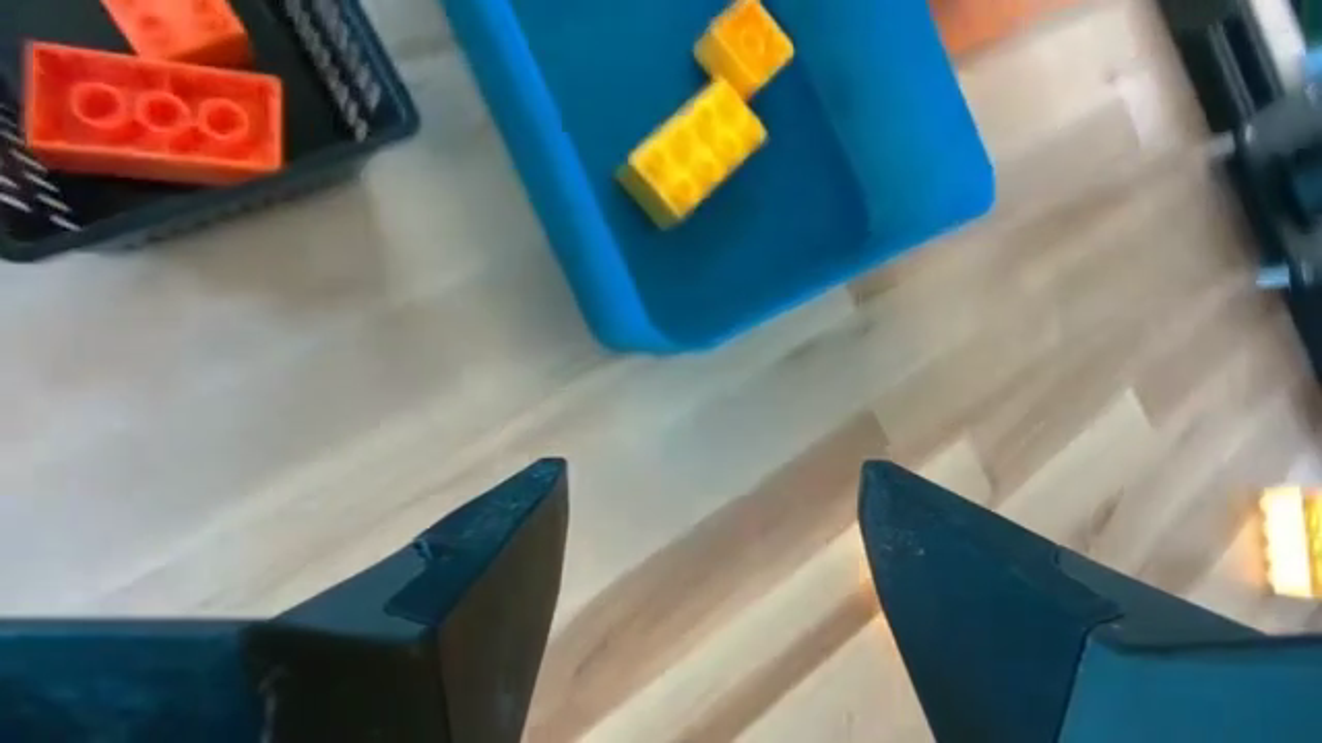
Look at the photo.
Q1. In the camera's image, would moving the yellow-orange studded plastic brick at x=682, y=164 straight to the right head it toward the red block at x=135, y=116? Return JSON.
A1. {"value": "no"}

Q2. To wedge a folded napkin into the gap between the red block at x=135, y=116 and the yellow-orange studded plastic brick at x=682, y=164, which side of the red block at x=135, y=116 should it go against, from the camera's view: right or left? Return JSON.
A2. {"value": "right"}

